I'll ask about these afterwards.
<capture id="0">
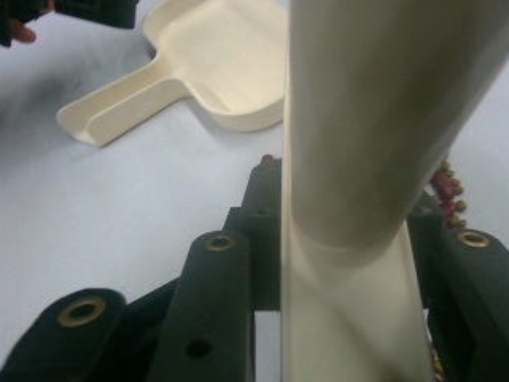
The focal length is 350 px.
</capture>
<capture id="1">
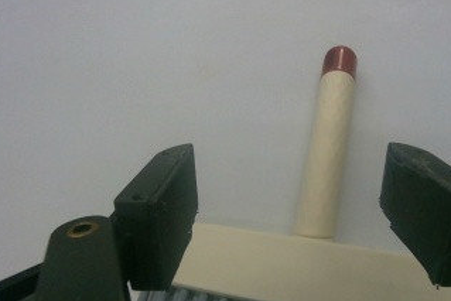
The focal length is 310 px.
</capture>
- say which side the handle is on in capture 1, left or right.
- right
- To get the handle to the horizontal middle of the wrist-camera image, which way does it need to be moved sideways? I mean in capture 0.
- right
